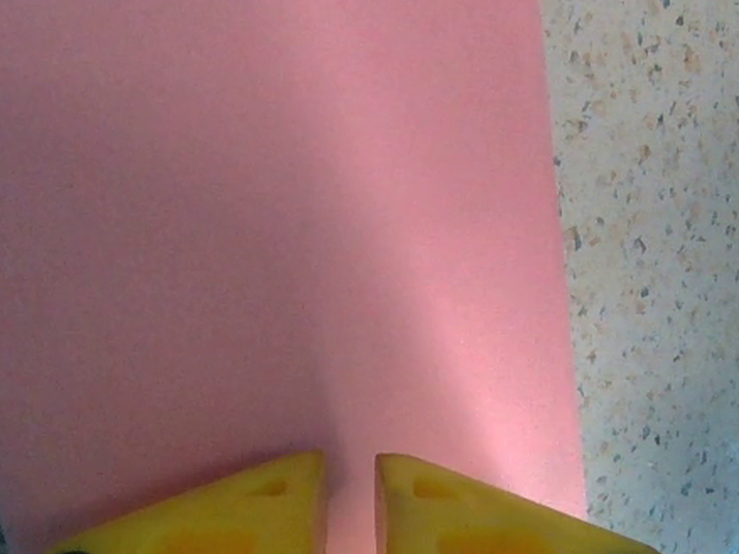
Q: Work out whether the spot at (432, 475) or the spot at (677, 306) is the more distant one.
A: The spot at (677, 306) is deeper.
Q: What depth would a depth sensor at the camera report for the spot at (130, 257)? No need to be exact.
A: Estimated at 76 mm.
Q: the camera and the spot at (277, 223) less than 30 mm apart? (yes/no)
A: no
Q: is the spot at (674, 419) nearer to camera compared to the spot at (258, 309)
(yes/no)
A: no
